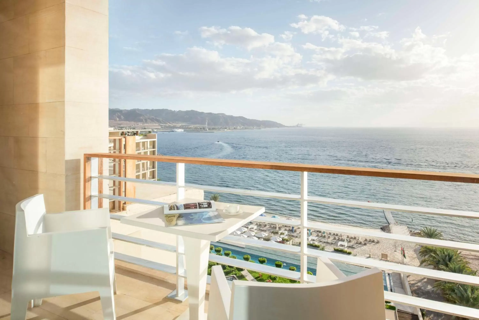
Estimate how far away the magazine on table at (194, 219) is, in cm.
134.8
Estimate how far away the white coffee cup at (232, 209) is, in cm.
143.6
